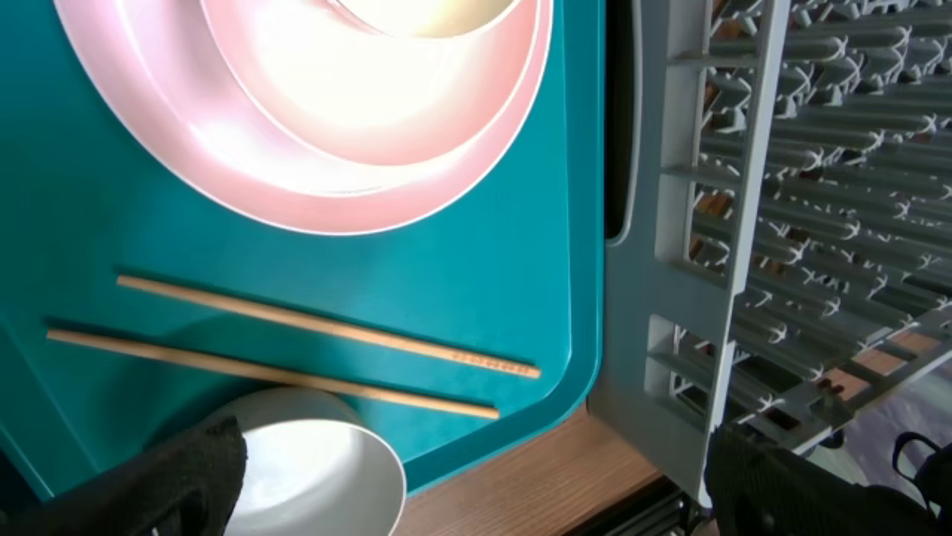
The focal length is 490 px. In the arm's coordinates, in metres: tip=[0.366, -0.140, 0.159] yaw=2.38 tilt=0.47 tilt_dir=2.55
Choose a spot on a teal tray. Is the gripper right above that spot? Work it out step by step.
Teal tray: pixel (478, 280)
Going straight down, the gripper lands at: (331, 237)
Offset right in the image ~ 0.085 m
Offset up in the image ~ -0.045 m
Image right, in the arm's axes = (cos(yaw), sin(yaw)) = (cos(2.38), sin(2.38)) = (-0.724, 0.690)
Image up, in the arm's axes = (-sin(yaw), cos(yaw)) = (-0.690, -0.724)
Move = offset right * image right + offset up * image up = 0.085 * (-0.724, 0.690) + (-0.045) * (-0.690, -0.724) = (-0.030, 0.091) m
Target = tip + move = (0.366, -0.140) + (-0.030, 0.091) = (0.336, -0.049) m
Distance to move = sqrt((-0.030)**2 + 0.091**2) = 0.096 m
Lined up (within 0.02 m)? 0.096 >= 0.02, so no
